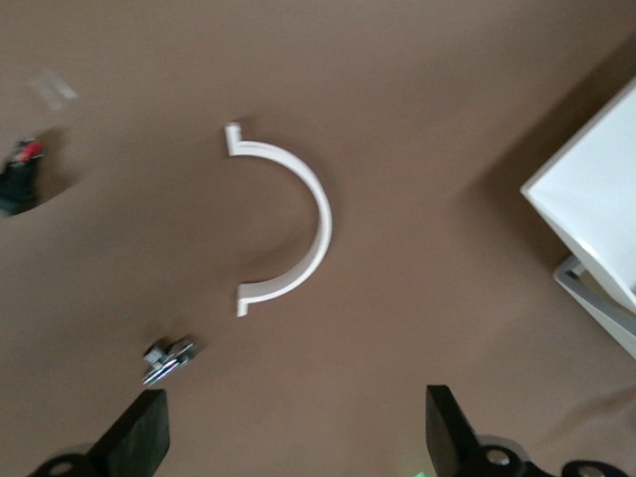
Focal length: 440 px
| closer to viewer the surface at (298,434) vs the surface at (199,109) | The surface at (199,109) |
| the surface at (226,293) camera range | 46.1 cm |
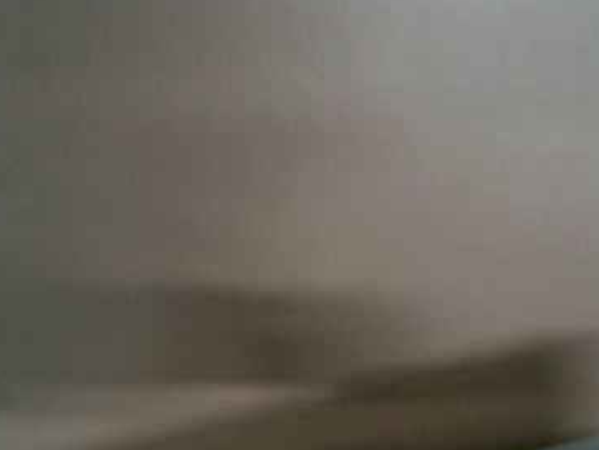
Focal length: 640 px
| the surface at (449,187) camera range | 19.1 cm |
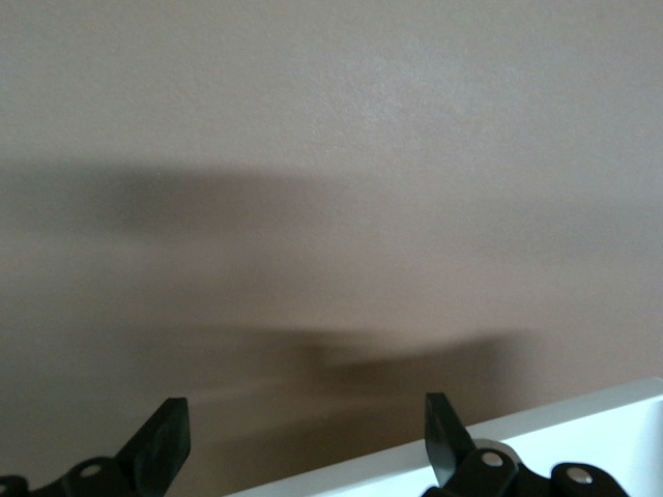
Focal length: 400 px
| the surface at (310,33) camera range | 17.6 cm |
